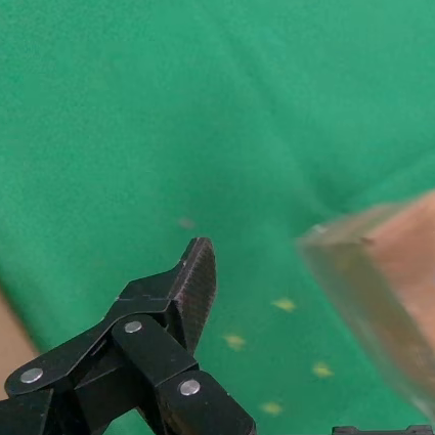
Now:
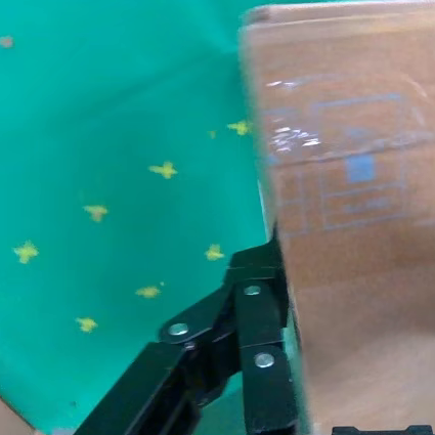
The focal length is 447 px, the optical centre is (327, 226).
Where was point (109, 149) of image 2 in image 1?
[245, 291]
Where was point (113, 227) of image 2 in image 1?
[243, 353]
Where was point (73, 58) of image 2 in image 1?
[227, 229]
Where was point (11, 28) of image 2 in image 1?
[191, 214]
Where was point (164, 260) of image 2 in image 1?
[280, 379]
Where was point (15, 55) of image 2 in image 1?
[191, 231]
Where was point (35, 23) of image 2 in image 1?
[206, 209]
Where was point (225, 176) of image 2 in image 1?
[326, 305]
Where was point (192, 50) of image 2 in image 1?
[304, 217]
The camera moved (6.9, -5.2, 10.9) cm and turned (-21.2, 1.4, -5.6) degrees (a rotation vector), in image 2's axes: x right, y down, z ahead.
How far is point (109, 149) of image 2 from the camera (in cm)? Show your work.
Match in image 1: (245, 291)
Lens distortion: small
Without the rotation = (245, 291) rotated by (21.2, -1.4, 5.6) degrees = (234, 114)
Shift in x = 234 - 109 = 125 px
Pixels from centre = 234 - 327 = -93 px
Depth = (focal length * move right - pixels from centre * move ahead) / shift = (447 * 6.9 - (-93) * 10.9) / 125 = (3084.3 - (-1013.7)) / 125 = 4098 / 125 = 32.8 cm
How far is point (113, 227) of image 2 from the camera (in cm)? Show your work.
Match in image 1: (243, 353)
Lens distortion: small
Without the rotation = (243, 353) rotated by (21.2, -1.4, 5.6) degrees = (231, 176)
Shift in x = 231 - 113 = 118 px
Pixels from centre = 231 - 327 = -96 px
Depth = (focal length * move right - pixels from centre * move ahead) / shift = (447 * 6.9 - (-96) * 10.9) / 118 = (3084.3 - (-1046.4)) / 118 = 4130.7 / 118 = 35.0 cm
